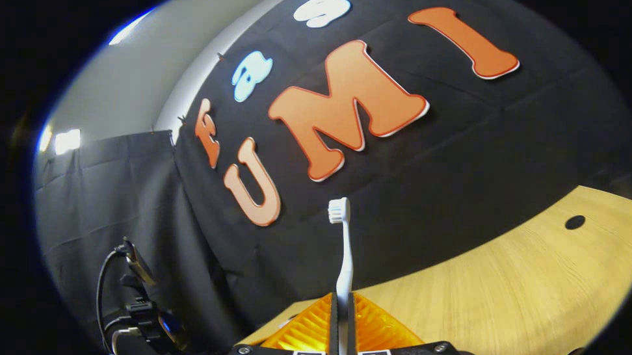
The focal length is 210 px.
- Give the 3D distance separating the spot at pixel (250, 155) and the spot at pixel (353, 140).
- 41.0 cm
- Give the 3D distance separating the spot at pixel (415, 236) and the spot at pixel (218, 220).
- 89.8 cm
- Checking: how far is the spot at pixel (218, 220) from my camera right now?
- 95.4 cm
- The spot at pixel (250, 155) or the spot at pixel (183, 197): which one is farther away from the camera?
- the spot at pixel (183, 197)
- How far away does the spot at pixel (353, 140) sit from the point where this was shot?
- 52.3 cm
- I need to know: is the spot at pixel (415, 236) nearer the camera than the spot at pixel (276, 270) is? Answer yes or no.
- yes
